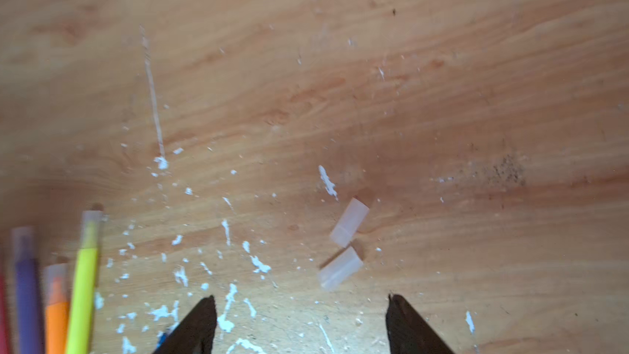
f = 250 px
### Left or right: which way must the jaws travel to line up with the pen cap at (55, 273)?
Left.

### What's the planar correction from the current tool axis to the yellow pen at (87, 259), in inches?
8.7 inches to the left, 4.0 inches down.

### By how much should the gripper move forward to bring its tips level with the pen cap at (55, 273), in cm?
Approx. 12.4 centimetres.

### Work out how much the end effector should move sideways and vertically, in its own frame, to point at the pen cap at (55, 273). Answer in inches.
10.4 inches to the left, 4.8 inches down.

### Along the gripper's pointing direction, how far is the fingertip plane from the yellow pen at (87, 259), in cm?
Approx. 12.3 centimetres.

